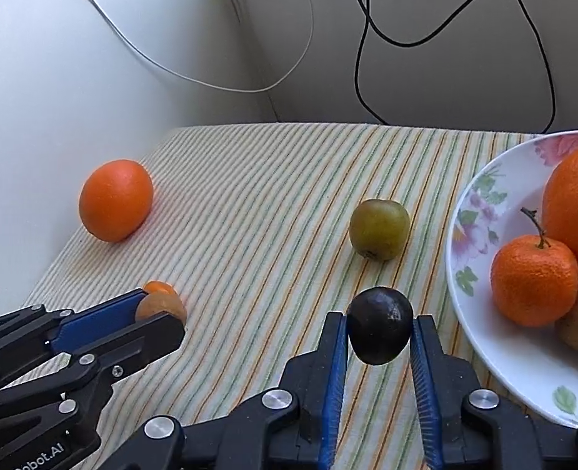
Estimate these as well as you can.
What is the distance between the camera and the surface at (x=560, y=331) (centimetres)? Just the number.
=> 12.2
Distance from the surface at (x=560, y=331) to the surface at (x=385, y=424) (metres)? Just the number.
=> 0.083
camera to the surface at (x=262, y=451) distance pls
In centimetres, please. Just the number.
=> 6.4
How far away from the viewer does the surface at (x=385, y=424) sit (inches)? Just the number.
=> 5.8
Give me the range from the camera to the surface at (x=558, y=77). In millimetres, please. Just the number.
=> 336
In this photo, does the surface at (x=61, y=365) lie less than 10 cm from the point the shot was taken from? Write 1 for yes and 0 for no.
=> 0
